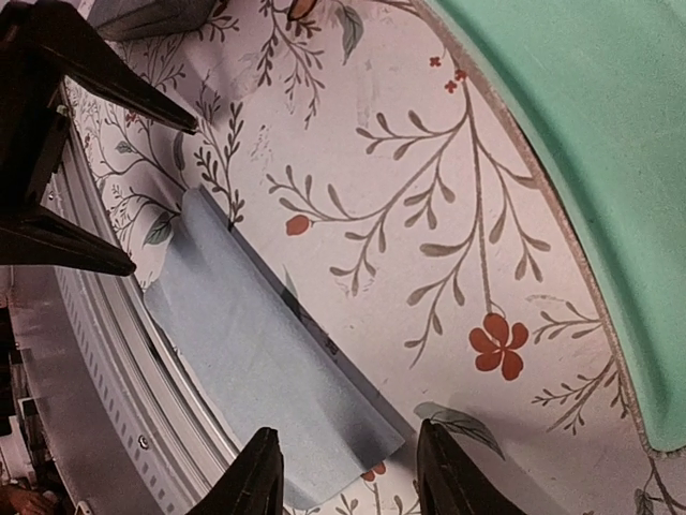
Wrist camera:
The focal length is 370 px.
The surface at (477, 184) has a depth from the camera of 9.6 centimetres.
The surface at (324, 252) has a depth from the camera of 12.3 centimetres.
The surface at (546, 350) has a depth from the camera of 8.6 centimetres.
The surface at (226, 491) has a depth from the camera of 6.2 centimetres.
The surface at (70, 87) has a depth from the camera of 30.3 centimetres.
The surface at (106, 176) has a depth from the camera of 22.0 centimetres.
